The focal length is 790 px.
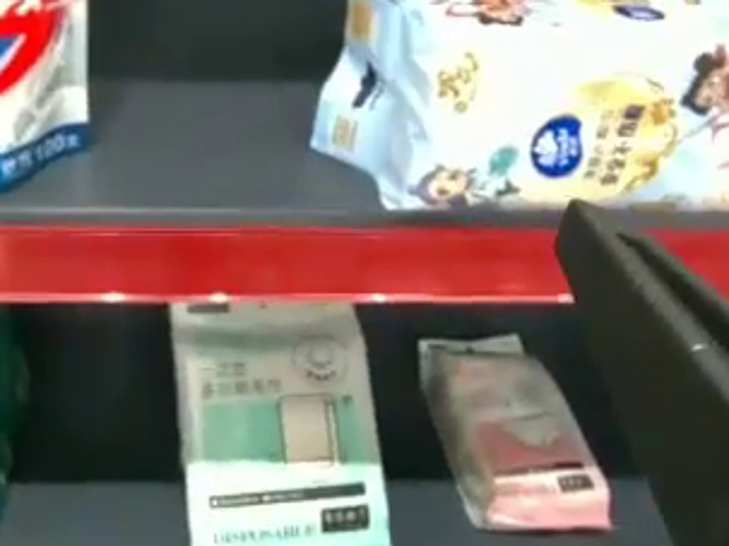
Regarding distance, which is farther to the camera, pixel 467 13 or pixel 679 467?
pixel 467 13

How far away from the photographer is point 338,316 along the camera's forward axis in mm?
727

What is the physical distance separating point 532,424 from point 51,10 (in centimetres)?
58.7

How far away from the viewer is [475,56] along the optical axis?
0.36 meters

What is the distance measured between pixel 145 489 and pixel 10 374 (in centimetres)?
16.0

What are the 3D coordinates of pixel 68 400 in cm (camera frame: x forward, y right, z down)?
(73.0, -28.8, 12.6)

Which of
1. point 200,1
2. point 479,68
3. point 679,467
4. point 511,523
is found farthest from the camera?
point 511,523

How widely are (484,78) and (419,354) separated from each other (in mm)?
501

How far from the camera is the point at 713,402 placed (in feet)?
0.33

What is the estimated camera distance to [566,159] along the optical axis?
402 millimetres

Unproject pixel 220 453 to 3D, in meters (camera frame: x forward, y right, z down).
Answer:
(0.656, -0.123, 0.153)

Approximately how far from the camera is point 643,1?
0.40m

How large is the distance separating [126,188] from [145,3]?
0.709 feet

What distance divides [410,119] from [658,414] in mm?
293

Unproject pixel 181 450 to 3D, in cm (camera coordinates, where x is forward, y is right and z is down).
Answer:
(65.6, -15.7, 15.3)

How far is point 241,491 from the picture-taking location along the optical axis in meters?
0.65

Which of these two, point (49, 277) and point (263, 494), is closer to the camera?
point (49, 277)

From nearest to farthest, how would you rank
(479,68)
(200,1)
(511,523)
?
(479,68) → (200,1) → (511,523)

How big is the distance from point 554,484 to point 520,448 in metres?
0.04

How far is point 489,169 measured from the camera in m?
0.40

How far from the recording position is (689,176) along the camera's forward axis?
423 millimetres

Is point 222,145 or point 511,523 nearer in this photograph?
point 222,145

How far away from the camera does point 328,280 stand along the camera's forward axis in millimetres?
410
